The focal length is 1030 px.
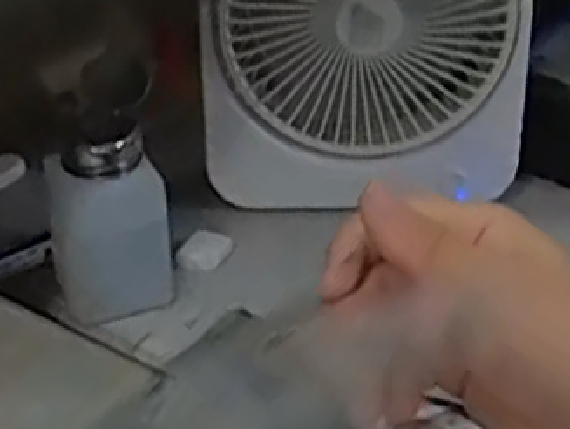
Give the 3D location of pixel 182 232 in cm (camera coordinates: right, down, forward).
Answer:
(-6.3, 1.1, 64.2)

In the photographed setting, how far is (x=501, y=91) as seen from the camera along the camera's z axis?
1.989 feet

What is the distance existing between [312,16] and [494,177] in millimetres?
147

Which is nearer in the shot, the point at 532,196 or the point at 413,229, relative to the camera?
the point at 413,229

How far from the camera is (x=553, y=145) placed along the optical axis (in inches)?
26.23

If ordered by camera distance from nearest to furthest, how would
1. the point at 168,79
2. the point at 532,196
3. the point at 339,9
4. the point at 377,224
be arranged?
1. the point at 377,224
2. the point at 339,9
3. the point at 532,196
4. the point at 168,79

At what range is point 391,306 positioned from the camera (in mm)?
358

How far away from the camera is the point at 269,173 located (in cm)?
62.6

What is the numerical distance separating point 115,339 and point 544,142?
0.308 meters

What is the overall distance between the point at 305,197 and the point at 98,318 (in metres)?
0.148

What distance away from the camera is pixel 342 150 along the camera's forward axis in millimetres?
618

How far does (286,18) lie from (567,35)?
0.261 meters

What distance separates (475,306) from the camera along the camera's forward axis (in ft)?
1.136

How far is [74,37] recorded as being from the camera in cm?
76.9

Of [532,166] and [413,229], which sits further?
[532,166]

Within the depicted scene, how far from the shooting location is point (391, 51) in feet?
1.956

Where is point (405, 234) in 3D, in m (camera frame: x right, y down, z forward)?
(0.041, 0.007, 0.349)

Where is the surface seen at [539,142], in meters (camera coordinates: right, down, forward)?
(0.166, -0.047, 0.667)

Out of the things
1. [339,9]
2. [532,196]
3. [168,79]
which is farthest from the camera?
[168,79]

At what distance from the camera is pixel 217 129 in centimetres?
61.9

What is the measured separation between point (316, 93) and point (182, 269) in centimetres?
13.1

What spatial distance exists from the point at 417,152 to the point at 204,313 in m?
0.166

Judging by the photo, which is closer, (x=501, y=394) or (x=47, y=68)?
(x=501, y=394)
